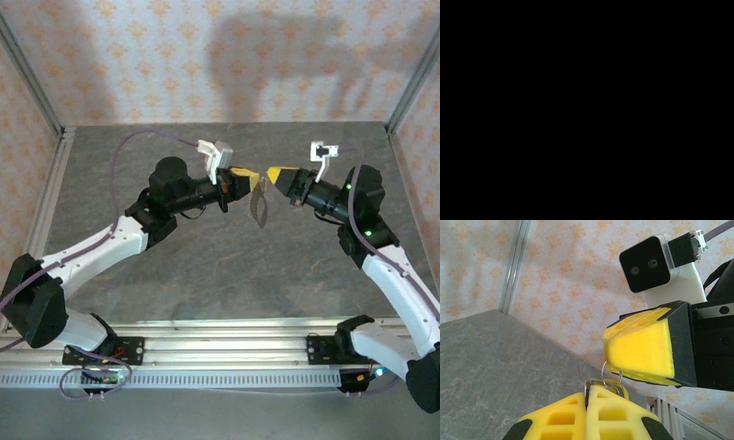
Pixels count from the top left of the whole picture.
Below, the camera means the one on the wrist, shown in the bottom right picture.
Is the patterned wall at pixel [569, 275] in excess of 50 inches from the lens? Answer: no
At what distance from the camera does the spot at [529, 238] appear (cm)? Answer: The depth is 66.2 centimetres.
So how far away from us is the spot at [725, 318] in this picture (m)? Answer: The depth is 0.133 metres.
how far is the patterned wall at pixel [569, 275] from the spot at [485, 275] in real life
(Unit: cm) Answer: Roughly 29.3 centimetres.
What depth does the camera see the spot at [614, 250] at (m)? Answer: Approximately 0.580 metres.
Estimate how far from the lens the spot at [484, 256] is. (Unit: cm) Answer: Estimated at 58.5 centimetres.
